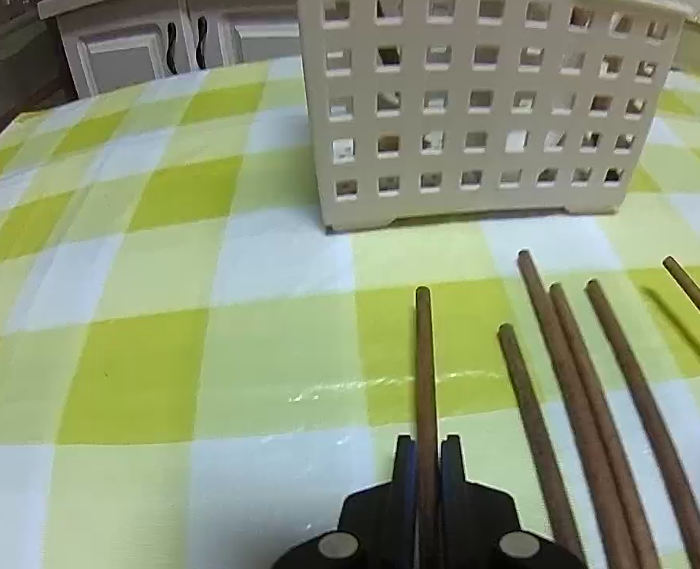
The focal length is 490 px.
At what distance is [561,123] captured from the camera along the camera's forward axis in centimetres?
17.2

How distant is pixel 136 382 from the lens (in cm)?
16.2

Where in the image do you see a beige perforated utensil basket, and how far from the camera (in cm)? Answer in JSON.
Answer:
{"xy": [471, 74], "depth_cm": 15.7}

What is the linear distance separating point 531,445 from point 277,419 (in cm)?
7.9

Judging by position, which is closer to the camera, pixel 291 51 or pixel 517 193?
pixel 517 193

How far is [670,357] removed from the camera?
14.9cm

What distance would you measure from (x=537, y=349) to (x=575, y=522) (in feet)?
0.206

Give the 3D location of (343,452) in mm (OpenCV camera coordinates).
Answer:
(-3, 49, 138)

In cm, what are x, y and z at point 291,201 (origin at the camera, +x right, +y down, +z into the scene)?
(-2.8, -4.0, 22.9)

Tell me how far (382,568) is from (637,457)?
0.328 ft

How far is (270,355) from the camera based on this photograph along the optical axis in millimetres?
166

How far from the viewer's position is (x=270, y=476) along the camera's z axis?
0.439 ft

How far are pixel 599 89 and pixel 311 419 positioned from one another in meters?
0.160

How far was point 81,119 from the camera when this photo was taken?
35.6 cm

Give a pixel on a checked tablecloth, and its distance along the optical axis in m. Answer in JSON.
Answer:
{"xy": [116, 302], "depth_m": 0.192}

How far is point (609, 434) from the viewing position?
12.8 centimetres

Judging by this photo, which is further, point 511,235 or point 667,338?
point 511,235

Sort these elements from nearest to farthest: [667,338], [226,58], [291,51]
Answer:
[667,338] → [291,51] → [226,58]

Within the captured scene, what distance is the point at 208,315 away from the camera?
182 mm
